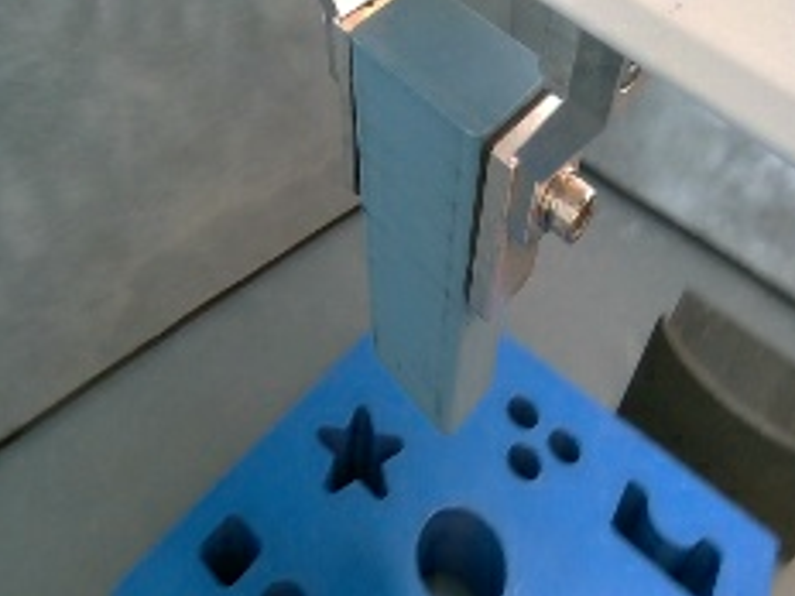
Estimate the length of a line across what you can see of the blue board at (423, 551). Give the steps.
Physical size ≈ 30.1 cm
Opposite edges: (152, 551), (772, 551)
Size in pixels = 772 - 152 = 620 px
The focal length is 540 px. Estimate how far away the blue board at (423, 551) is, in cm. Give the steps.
Depth = focal length · physical size / size in pixels = 540 · 30.1 / 620 = 26.2 cm
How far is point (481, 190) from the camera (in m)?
0.122
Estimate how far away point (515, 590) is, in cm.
24.3
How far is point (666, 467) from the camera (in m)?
0.294
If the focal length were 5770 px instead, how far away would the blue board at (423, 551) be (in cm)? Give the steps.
Depth = focal length · physical size / size in pixels = 5770 · 30.1 / 620 = 280.1 cm
